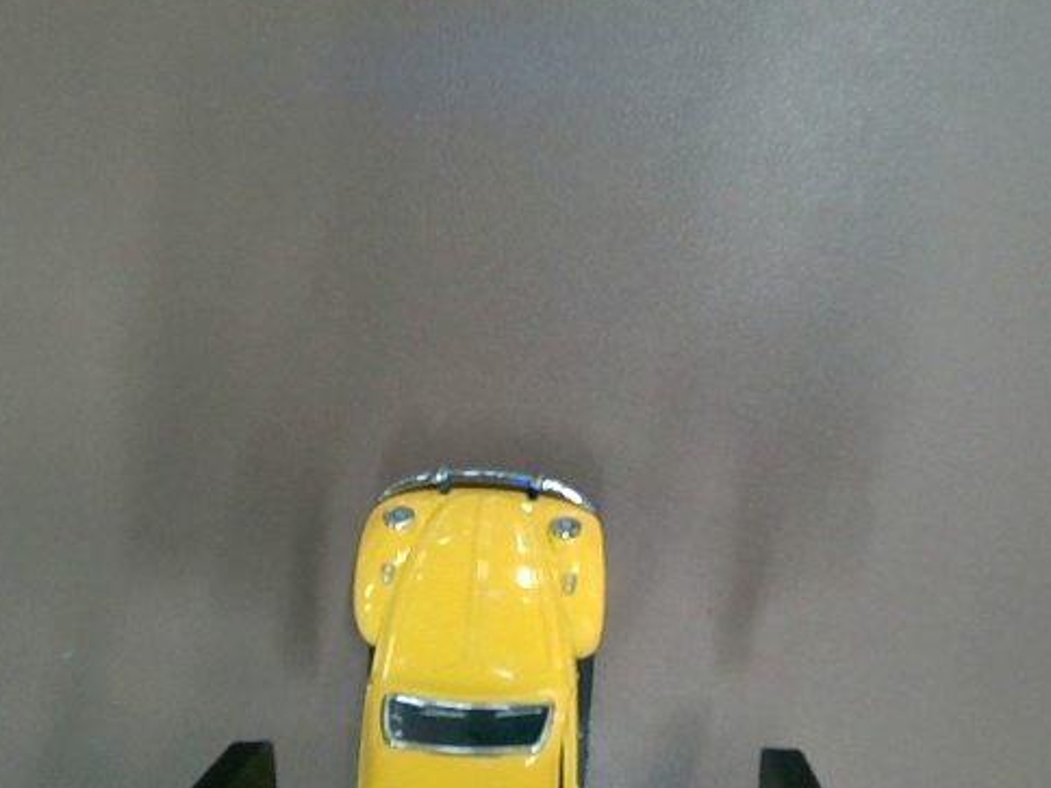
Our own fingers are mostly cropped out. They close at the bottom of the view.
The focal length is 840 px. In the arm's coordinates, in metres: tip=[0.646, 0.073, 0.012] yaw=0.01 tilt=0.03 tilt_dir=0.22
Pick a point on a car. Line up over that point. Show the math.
Car: pixel (472, 739)
Going straight down, the gripper lands at: (525, 767)
Gap right in the image ≈ -0.008 m
Gap up in the image ≈ 0.016 m
Image right, in the arm's axes = (cos(yaw), sin(yaw)) = (cos(0.01), sin(0.01)) = (1.000, 0.010)
Image up, in the arm's axes = (-sin(yaw), cos(yaw)) = (-0.010, 1.000)
Move = gap right × image right + gap up × image up = -0.008 × (1.000, 0.010) + 0.016 × (-0.010, 1.000) = (-0.008, 0.016) m
New position = tip + move = (0.646, 0.073) + (-0.008, 0.016) = (0.638, 0.089) m
Distance to move = √((-0.008)² + 0.016²) = 0.018 m
Lined up before the move (within 0.02 m)? 0.018 < 0.02, so yes
